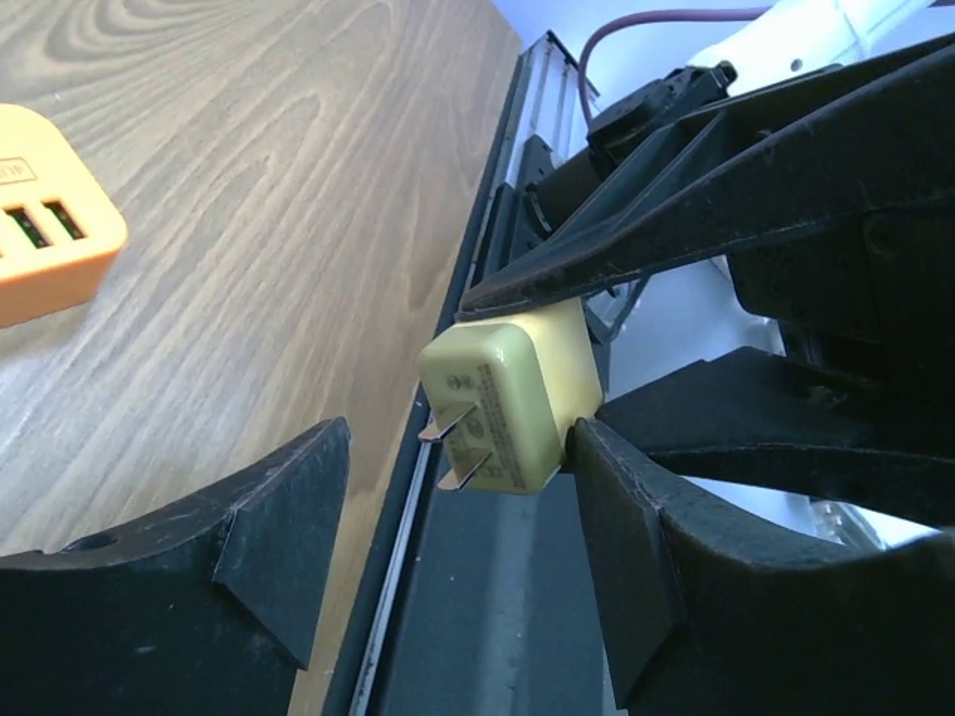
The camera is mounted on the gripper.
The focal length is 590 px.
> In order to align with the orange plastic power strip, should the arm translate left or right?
left
